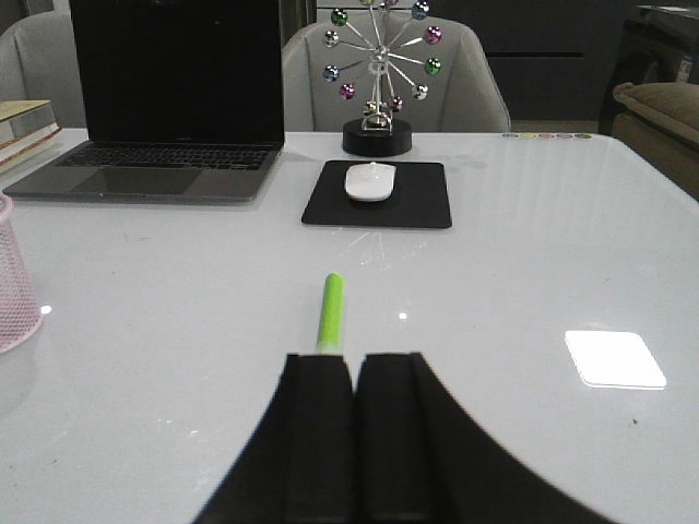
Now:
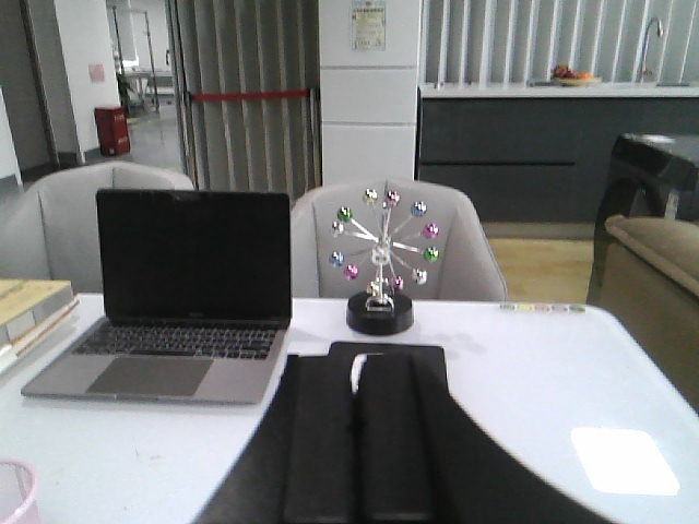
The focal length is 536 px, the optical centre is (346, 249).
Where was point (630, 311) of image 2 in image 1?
hidden
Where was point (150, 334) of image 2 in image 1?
[136, 152]
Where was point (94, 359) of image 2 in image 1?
[78, 169]
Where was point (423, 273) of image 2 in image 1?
[423, 88]
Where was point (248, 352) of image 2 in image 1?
[239, 165]
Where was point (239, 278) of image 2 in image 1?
[228, 97]
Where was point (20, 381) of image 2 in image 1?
[2, 185]
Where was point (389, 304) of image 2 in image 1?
[387, 124]
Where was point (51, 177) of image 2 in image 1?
[26, 19]
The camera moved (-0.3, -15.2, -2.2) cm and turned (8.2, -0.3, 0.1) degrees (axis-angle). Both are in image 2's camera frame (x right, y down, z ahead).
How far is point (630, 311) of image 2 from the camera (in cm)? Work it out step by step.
In image 1: hidden, so can't triangulate
Estimated depth ≈ 150.4 cm
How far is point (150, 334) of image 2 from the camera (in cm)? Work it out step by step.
In image 1: (136, 152)
Lens distortion: small
With the camera's turn undone = (136, 152) rotated by (-8.2, 0.3, -0.1) degrees = (142, 230)
Disparity in y = 230 - 334 = -104 px
Pixels from centre = 230 - 249 = -19 px
Depth = (focal length × move down - pixels from centre × move ahead) / disparity = (536 × (-15.2) - (-19) × (-2.2)) / (-104) = (-8147.2 - 41.8) / (-104) = -8189 / (-104) = 78.7 cm
